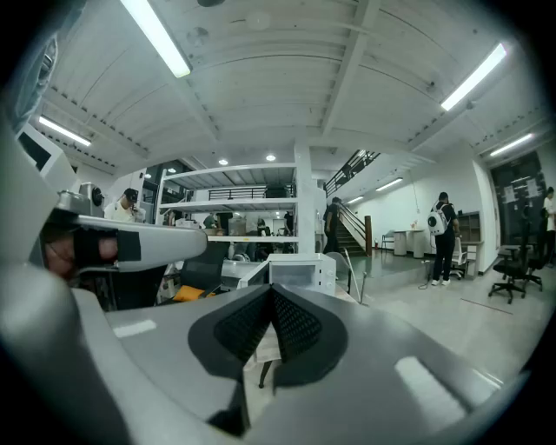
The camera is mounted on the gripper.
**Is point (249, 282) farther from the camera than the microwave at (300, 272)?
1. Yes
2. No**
2

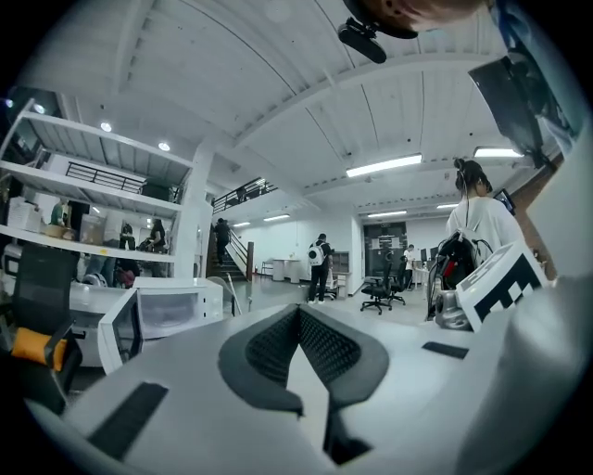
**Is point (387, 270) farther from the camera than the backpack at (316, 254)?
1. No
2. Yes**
1

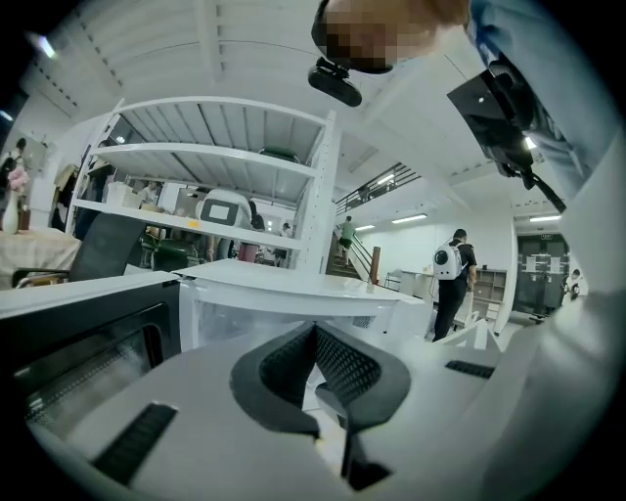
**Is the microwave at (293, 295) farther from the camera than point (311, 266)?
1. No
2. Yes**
1

